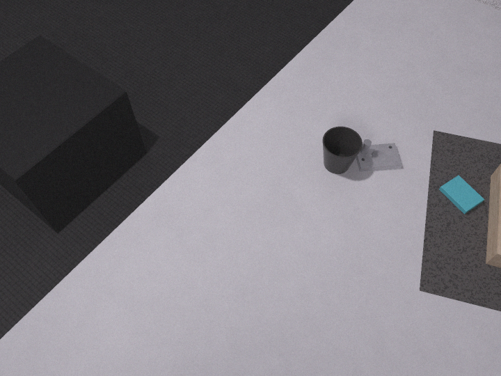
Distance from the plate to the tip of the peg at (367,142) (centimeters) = 3.5
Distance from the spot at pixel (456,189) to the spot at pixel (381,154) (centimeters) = 17.3
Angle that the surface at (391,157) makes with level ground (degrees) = 0
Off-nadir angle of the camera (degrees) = 32
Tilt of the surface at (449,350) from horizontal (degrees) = 0
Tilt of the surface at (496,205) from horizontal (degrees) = 88
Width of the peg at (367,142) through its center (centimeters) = 1.7
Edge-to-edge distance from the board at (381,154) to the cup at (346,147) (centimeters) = 1.5
